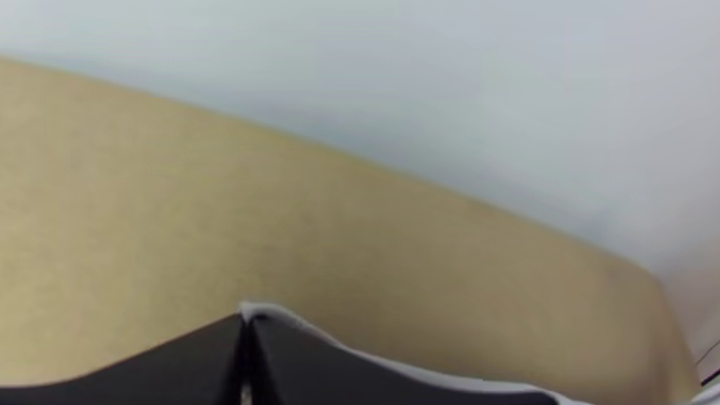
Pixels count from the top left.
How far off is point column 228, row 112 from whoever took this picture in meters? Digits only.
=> 0.410
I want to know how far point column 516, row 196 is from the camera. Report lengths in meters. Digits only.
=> 0.590
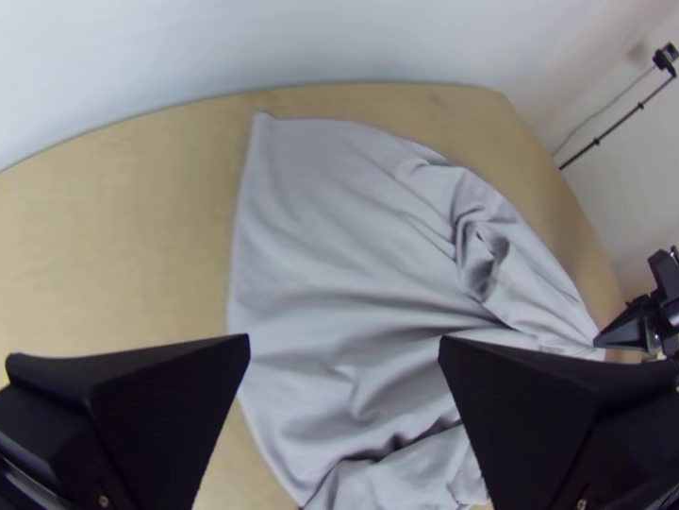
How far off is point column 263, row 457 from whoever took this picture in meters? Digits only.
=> 0.216
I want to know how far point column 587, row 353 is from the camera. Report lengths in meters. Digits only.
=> 0.397
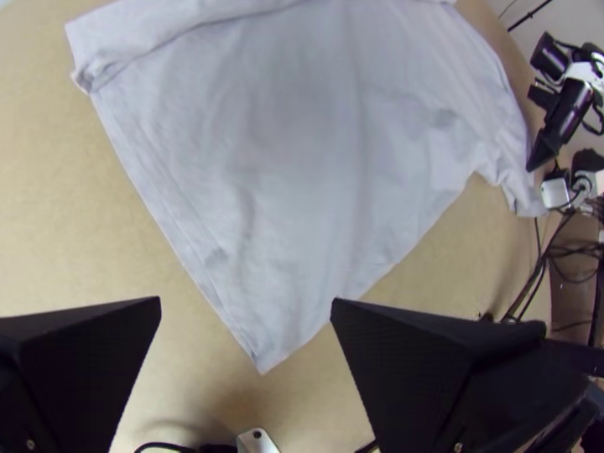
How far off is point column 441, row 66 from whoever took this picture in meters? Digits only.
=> 0.344
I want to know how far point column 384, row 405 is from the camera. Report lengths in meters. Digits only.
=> 0.072
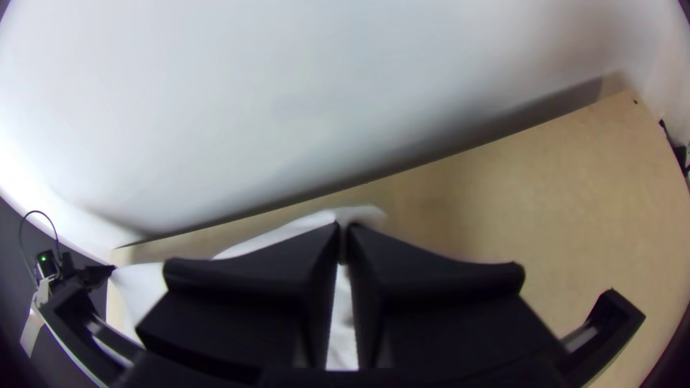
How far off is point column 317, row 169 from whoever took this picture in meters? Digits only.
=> 0.257
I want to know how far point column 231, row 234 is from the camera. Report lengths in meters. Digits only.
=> 0.268
